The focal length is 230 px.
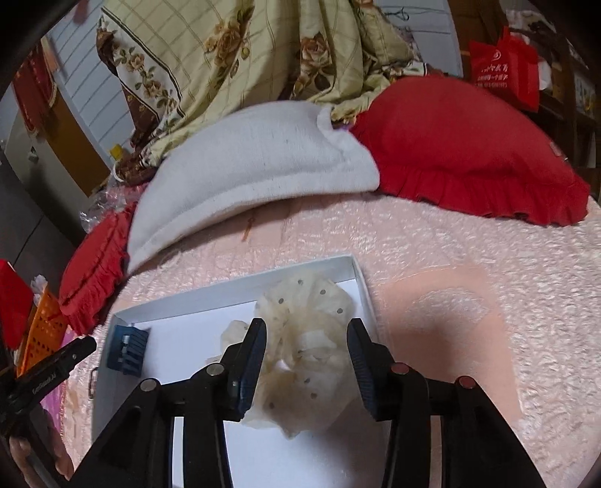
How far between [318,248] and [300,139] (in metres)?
0.125

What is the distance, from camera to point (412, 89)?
0.816ft

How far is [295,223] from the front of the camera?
0.266 meters

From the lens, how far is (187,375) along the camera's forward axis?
192mm

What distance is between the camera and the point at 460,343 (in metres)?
0.135

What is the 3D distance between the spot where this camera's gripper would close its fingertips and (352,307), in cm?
5.5

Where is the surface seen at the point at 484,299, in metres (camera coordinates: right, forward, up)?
(0.149, 0.146, -0.027)

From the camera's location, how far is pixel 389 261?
0.197m

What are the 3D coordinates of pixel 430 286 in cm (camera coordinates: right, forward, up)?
(10.5, 17.0, -1.6)

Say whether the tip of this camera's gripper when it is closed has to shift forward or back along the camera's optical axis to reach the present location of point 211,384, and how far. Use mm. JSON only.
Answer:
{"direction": "back", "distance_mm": 62}

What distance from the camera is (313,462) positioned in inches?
4.71

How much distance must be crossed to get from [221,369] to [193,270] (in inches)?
9.50

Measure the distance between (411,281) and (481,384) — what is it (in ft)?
0.343

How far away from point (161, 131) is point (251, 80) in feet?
1.381

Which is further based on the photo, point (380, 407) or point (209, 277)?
point (209, 277)

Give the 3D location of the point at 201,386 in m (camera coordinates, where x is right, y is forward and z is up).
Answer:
(-0.035, 0.066, -0.041)

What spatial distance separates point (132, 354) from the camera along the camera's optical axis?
8.27 inches

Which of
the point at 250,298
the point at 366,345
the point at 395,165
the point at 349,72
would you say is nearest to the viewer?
the point at 366,345

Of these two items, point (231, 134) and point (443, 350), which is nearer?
point (443, 350)

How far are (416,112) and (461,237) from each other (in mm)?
179

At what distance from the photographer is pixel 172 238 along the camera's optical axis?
0.283 meters

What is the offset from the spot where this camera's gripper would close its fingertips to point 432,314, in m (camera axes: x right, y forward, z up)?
(0.099, 0.027, 0.000)

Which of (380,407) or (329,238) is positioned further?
(329,238)

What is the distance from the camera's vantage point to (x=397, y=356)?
14.8cm

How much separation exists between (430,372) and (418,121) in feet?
0.910

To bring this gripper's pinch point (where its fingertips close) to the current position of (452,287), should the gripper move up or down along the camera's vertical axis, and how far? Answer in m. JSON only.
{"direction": "up", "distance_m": 0.019}

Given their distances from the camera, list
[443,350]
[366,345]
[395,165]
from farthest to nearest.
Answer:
[395,165] → [443,350] → [366,345]
